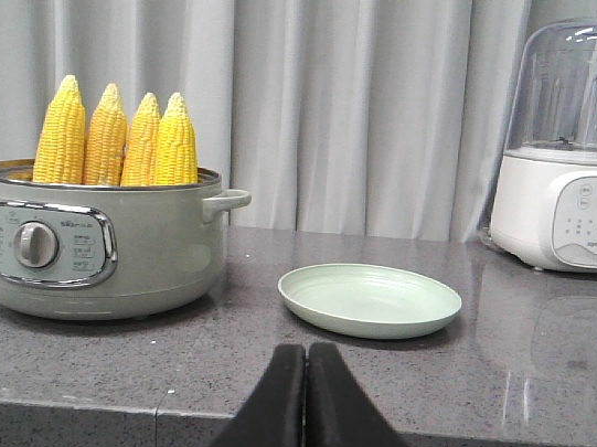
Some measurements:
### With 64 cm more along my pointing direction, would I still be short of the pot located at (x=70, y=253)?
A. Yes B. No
B

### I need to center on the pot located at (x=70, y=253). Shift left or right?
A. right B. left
B

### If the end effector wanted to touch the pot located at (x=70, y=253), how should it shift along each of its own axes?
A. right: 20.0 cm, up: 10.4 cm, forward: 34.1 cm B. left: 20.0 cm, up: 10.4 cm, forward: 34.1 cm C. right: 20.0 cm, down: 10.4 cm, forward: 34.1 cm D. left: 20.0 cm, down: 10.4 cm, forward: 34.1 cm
D

